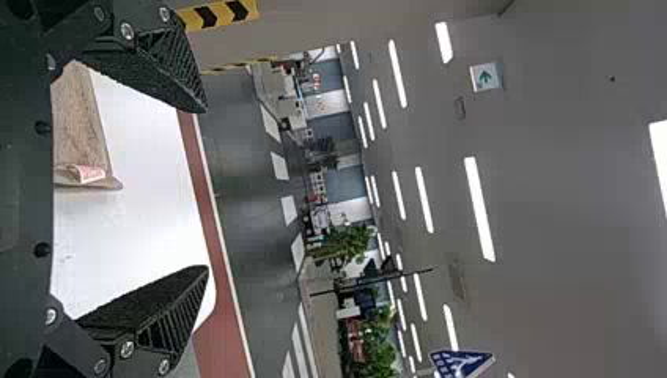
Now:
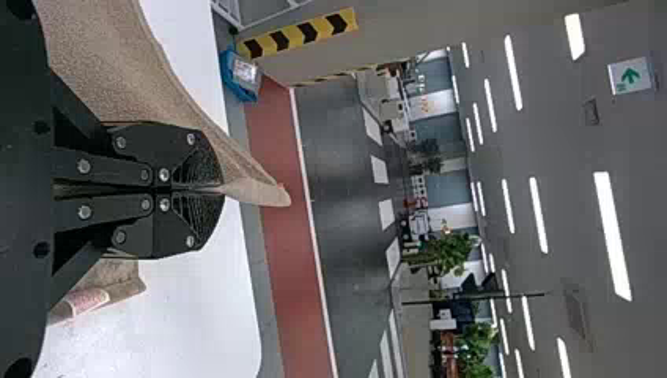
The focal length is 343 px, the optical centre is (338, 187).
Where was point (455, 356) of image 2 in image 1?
[361, 341]
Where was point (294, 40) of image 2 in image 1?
[192, 23]
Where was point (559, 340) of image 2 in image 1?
[445, 307]
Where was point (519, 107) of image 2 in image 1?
[404, 106]
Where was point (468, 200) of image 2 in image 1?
[363, 194]
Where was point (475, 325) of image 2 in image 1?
[376, 309]
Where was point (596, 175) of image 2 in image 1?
[466, 160]
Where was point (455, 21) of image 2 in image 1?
[349, 19]
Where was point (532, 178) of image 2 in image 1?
[417, 168]
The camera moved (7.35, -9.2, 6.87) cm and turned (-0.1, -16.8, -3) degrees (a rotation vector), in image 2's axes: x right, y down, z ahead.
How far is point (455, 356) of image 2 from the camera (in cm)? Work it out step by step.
Match in image 1: (361, 341)
Lens distortion: small
With the camera's turn undone = (361, 341) rotated by (0.1, 16.8, 3) degrees = (458, 354)
Disparity in x = 458 - 455 = 3 px, too small to triangulate
Depth by eye ≈ 1084.3 cm
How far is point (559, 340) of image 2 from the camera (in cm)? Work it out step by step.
Match in image 1: (445, 307)
Lens distortion: small
With the camera's turn undone = (445, 307) rotated by (0.1, 16.8, 3) degrees = (562, 333)
Disparity in y = 333 - 340 = -7 px, too small to triangulate
Depth by eye ≈ 563.1 cm
